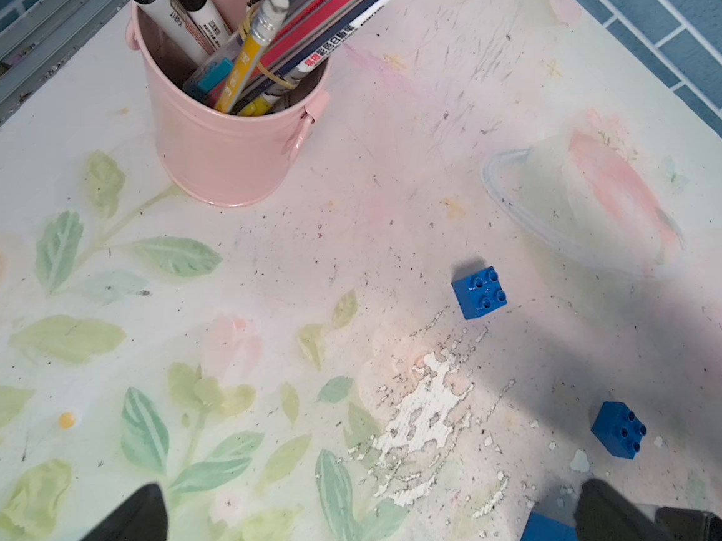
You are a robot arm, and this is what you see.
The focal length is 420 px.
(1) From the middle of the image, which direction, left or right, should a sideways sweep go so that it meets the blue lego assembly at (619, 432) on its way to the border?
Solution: right
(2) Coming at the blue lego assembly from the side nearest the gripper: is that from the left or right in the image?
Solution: left
